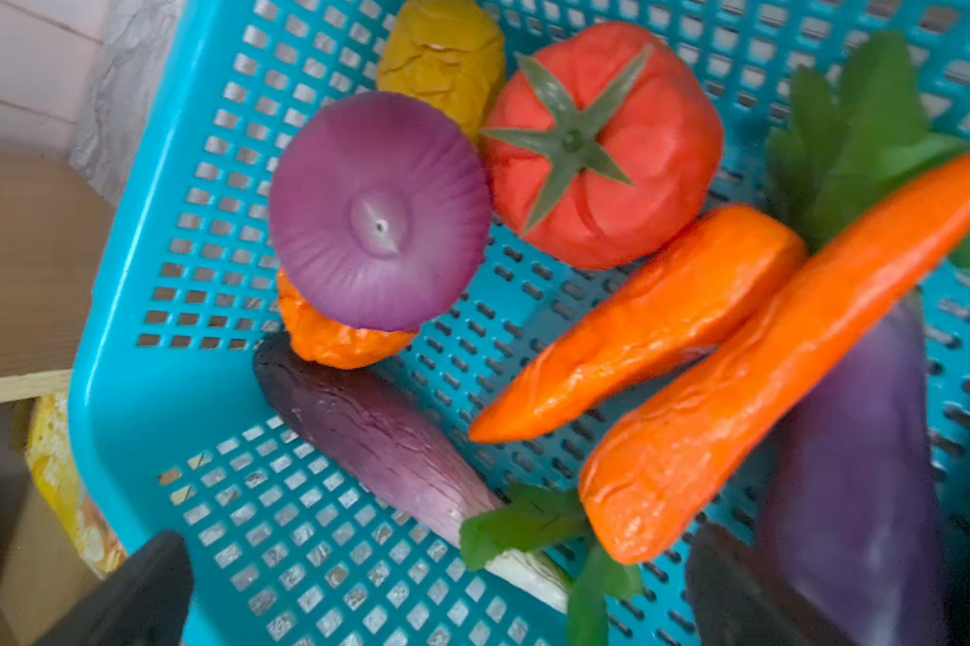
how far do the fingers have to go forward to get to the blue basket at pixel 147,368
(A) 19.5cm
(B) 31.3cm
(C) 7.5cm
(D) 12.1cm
D
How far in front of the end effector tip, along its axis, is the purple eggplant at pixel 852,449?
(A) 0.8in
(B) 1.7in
B
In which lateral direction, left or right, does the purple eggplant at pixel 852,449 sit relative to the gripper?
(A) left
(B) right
B
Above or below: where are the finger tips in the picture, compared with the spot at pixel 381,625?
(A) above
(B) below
A
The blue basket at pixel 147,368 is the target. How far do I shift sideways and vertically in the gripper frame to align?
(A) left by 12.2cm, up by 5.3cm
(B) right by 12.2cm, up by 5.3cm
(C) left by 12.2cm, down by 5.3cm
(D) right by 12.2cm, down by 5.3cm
C
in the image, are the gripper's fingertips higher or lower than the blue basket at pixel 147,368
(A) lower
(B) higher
A
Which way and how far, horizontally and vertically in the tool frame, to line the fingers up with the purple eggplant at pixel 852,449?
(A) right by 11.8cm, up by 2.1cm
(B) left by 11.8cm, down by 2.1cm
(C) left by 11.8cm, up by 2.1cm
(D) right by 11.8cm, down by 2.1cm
D
